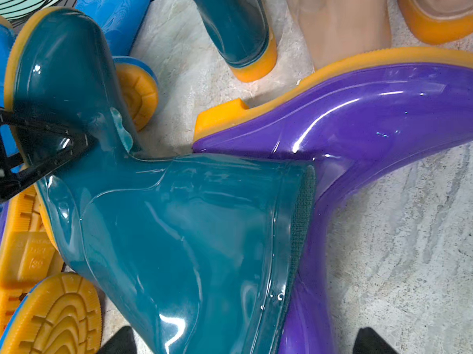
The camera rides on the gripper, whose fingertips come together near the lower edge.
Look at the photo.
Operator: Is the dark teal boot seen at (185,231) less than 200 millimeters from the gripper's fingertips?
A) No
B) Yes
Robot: B
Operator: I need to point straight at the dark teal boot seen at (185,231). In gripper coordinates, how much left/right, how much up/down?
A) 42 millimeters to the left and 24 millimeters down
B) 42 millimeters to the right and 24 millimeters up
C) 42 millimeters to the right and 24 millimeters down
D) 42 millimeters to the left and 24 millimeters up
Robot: A
